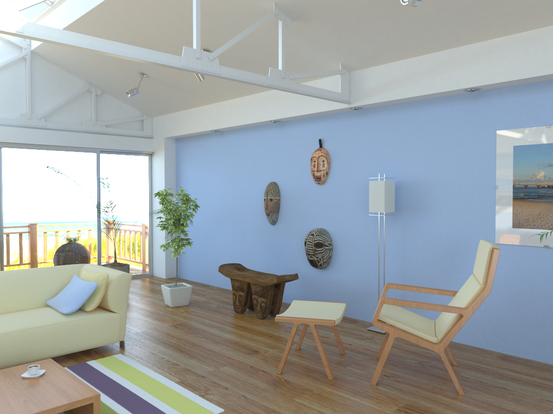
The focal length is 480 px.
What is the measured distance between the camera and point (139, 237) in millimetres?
7629

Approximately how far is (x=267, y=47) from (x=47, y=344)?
3.31m

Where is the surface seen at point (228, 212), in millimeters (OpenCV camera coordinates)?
(-660, 71, 6612)

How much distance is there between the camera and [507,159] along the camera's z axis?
391cm

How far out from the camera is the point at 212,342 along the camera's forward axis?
14.1 ft

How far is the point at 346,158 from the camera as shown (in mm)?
5115

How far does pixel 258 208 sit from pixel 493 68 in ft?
10.7

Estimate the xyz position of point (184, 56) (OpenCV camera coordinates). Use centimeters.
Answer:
(-67, -109, 347)

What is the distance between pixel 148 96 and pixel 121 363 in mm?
4262

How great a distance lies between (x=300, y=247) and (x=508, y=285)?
2.36 meters

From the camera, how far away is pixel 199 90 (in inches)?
244

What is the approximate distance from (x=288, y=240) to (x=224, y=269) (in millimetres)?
866

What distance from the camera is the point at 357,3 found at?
3.81 meters

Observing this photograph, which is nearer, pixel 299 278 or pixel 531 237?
pixel 531 237

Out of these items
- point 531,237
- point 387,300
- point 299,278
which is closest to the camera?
point 387,300

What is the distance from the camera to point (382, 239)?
4.81 meters

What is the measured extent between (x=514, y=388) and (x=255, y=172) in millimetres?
3877

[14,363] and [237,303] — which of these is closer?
[14,363]

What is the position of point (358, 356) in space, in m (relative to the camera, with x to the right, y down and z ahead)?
(0.67, 1.22, 3.90)

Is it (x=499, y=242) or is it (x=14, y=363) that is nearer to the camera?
(x=14, y=363)

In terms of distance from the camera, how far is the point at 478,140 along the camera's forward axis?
4.09 m

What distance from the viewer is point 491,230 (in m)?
4.03

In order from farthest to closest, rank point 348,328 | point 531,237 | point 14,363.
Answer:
point 348,328 → point 531,237 → point 14,363
